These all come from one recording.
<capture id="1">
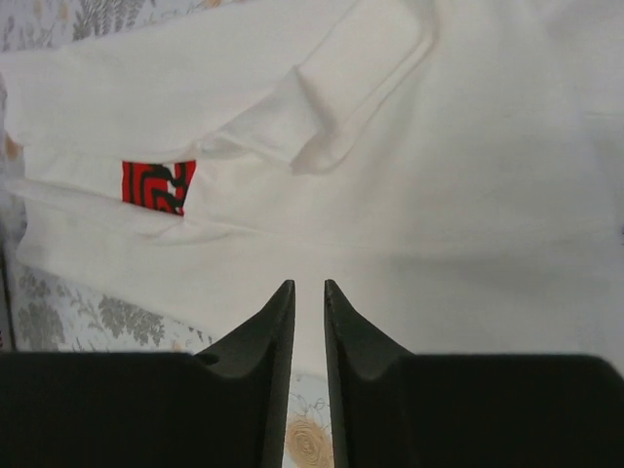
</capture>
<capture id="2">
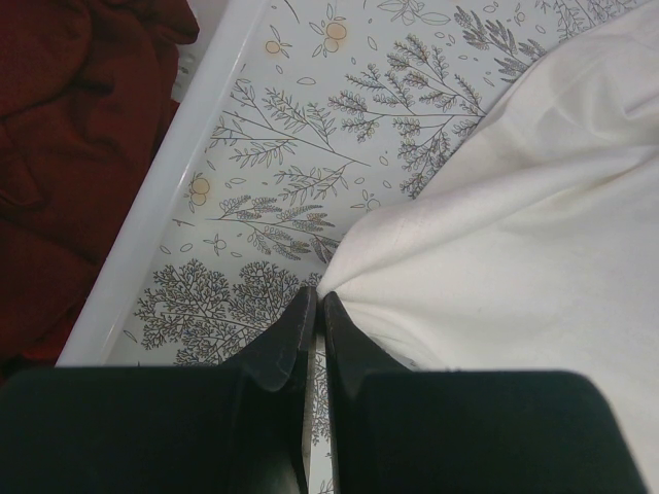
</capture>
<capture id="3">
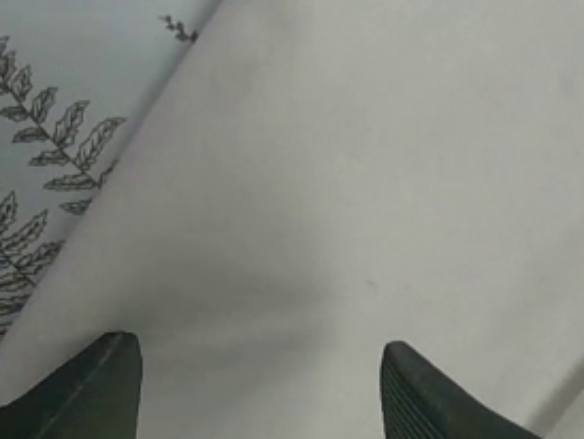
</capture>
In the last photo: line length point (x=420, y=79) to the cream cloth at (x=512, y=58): 0.019 metres
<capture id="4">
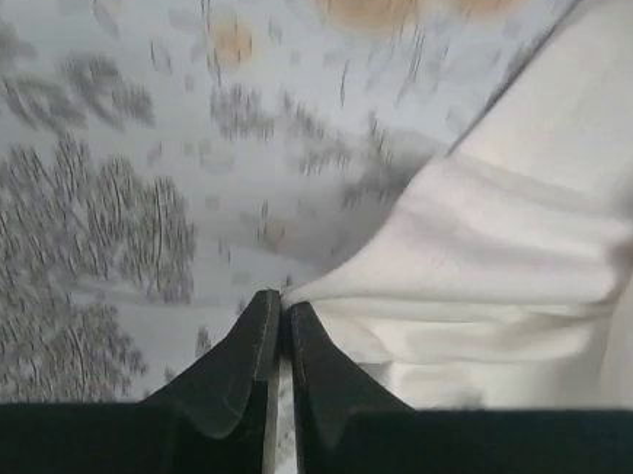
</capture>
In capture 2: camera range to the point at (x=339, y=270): 0.205 metres
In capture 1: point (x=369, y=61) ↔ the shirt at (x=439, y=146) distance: 0.065 metres
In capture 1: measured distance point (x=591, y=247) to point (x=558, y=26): 0.098 metres
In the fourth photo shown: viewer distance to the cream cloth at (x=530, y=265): 0.246 metres
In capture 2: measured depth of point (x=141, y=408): 0.031 metres
